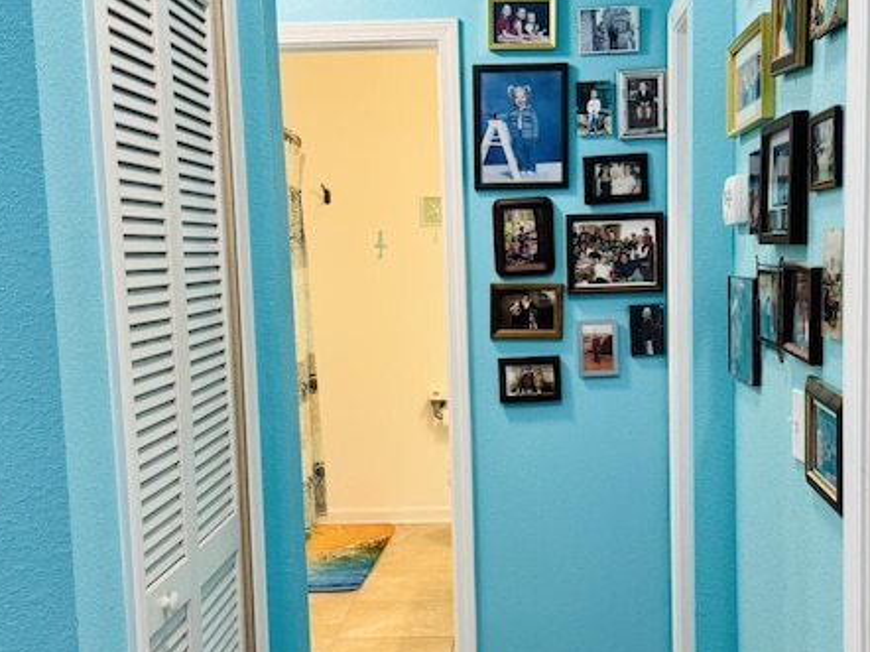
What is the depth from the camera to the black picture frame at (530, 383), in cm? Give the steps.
Edges: (497, 379), (561, 379)
Actual size parallel to the image plane ≈ 19.8 cm
Size in pixels = 561 - 497 = 64 px
Focal length ≈ 1060 px
Depth = focal length * actual size / size in pixels = 1060 * 19.8 / 64 = 327.9 cm
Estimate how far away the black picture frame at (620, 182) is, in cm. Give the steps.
Edges: (583, 181), (649, 181)
Actual size parallel to the image plane ≈ 20.1 cm
Size in pixels = 649 - 583 = 66 px
Depth = focal length * actual size / size in pixels = 1060 * 20.1 / 66 = 322.8 cm
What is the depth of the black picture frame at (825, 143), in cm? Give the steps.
Edges: (825, 108), (825, 191)
Actual size parallel to the image plane ≈ 11.7 cm
Size in pixels = 191 - 108 = 83 px
Depth = focal length * actual size / size in pixels = 1060 * 11.7 / 83 = 149.4 cm
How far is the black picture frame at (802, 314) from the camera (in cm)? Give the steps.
Edges: (802, 263), (802, 361)
Actual size parallel to the image plane ≈ 15.0 cm
Size in pixels = 361 - 263 = 98 px
Depth = focal length * actual size / size in pixels = 1060 * 15.0 / 98 = 162.2 cm
